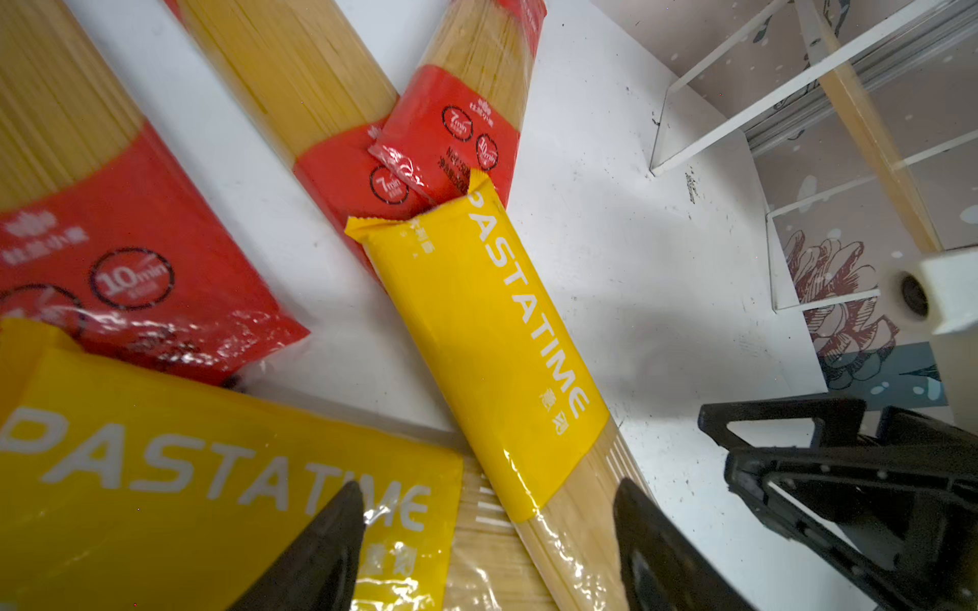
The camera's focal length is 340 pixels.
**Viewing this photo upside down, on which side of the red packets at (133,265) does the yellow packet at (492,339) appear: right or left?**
Left

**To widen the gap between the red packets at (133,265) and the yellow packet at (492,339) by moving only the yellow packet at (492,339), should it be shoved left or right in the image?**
Right

